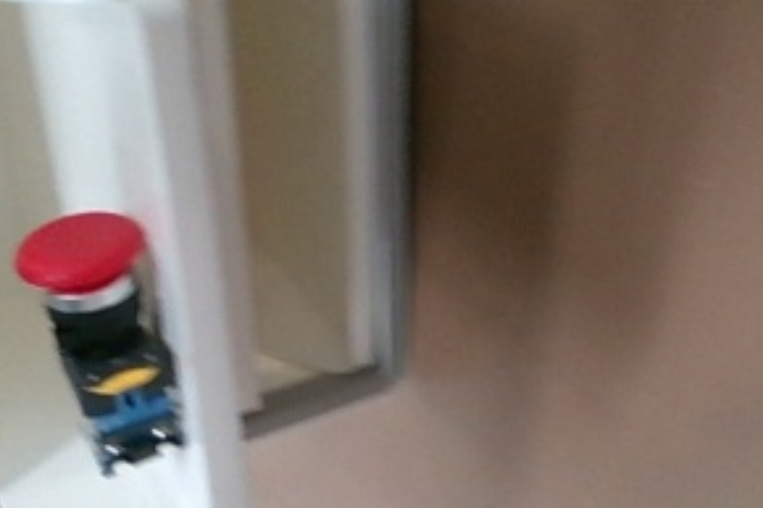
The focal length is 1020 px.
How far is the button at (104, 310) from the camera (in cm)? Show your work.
True size ≈ 7.9 cm
Edge pixels: (66, 218), (162, 448)
Apparent size = √((162 − 66)² + (448 − 218)²) = 249 px
Distance = focal length × true size / apparent size = 1020 × 7.9 / 249 = 32.4 cm
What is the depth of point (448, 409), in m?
0.490
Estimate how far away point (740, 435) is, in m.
0.313
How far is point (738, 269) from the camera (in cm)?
29.7
